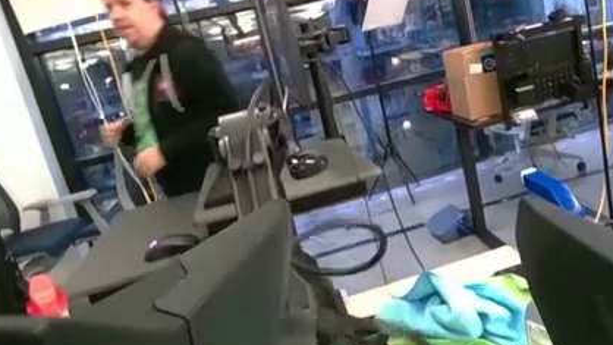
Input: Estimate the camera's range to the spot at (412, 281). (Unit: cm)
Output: 91.1
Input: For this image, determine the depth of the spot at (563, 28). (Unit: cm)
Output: 221.7
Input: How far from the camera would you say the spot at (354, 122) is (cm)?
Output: 375.2
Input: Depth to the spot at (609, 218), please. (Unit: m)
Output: 2.593
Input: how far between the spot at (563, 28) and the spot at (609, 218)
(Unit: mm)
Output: 1161
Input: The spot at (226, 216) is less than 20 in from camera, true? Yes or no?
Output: no
